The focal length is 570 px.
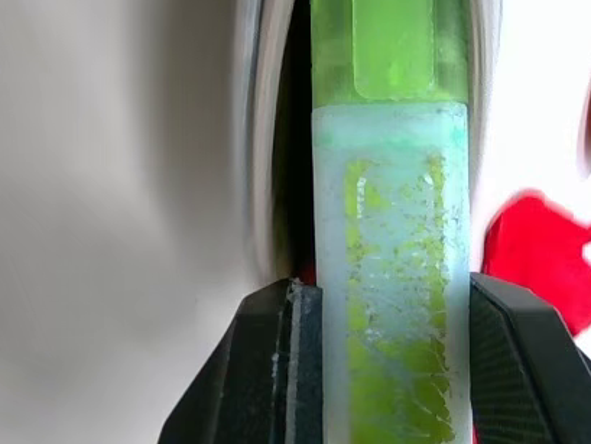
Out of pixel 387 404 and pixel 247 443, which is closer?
pixel 247 443

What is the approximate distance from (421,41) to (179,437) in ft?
0.206

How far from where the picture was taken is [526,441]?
63mm

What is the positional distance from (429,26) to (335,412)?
0.195ft

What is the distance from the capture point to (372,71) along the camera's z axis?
0.085 m

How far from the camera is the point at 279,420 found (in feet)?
0.201

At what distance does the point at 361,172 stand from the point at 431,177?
1.0 cm

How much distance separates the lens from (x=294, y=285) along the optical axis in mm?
87

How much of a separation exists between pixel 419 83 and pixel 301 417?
0.051 m

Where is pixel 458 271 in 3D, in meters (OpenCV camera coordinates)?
(0.025, 0.007, 0.085)

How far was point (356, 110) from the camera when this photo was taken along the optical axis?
0.280ft

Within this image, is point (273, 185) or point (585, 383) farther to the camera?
point (273, 185)

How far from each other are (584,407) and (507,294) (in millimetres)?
25

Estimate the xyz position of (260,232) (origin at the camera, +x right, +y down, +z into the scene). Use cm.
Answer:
(-0.6, 0.2, 9.7)

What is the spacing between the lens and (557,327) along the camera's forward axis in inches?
2.87

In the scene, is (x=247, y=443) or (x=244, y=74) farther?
(x=244, y=74)

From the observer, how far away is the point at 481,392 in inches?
3.17

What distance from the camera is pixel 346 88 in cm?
8.6

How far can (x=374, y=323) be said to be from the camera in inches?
3.35

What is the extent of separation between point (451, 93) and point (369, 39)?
0.048 ft

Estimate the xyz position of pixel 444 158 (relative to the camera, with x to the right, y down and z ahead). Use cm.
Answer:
(2.2, -1.0, 8.5)
